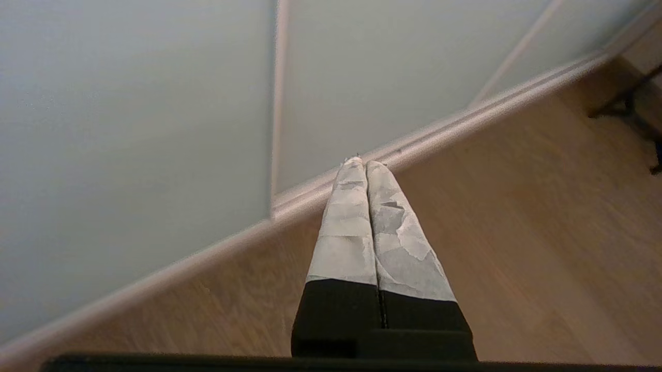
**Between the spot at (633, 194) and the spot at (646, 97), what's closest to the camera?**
the spot at (633, 194)

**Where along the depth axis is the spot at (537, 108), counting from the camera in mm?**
1227 mm

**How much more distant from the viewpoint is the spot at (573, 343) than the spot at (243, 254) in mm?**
124 mm

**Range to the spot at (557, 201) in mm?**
1085 mm

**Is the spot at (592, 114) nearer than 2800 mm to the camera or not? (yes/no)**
yes

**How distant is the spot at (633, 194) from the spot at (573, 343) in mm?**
621 mm

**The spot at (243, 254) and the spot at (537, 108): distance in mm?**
1160 mm

